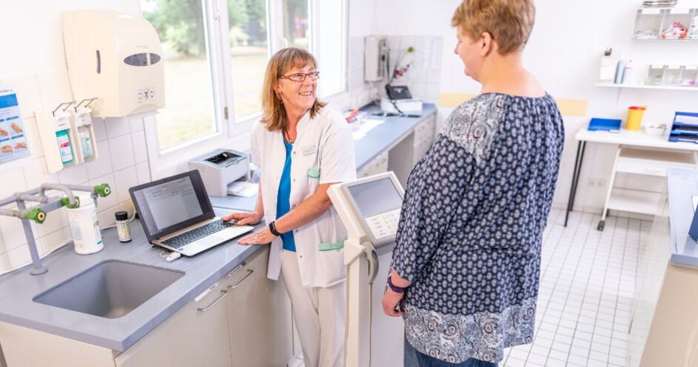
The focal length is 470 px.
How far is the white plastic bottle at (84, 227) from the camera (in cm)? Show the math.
Endpoints: (77, 192), (90, 254)
Actual span ~ 24.2 cm
Span in the image = sqrt((90 - 77)**2 + (254 - 192)**2) = 63 px
Distance from the camera = focal length * actual span / span in the image = 470 * 24.2 / 63 = 180.5 cm
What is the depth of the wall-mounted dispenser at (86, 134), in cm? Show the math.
Endpoints: (83, 99), (84, 162)
Actual span ~ 24.5 cm
Span in the image = sqrt((84 - 83)**2 + (162 - 99)**2) = 63 px
Distance from the camera = focal length * actual span / span in the image = 470 * 24.5 / 63 = 182.8 cm
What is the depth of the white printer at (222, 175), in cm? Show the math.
Endpoints: (188, 169), (250, 169)
Actual span ~ 32.3 cm
Span in the image = 250 - 188 = 62 px
Distance from the camera = focal length * actual span / span in the image = 470 * 32.3 / 62 = 244.9 cm
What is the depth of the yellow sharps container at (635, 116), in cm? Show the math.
Endpoints: (636, 105), (636, 130)
Actual span ~ 21.4 cm
Span in the image = 130 - 105 = 25 px
Distance from the camera = focal length * actual span / span in the image = 470 * 21.4 / 25 = 402.3 cm
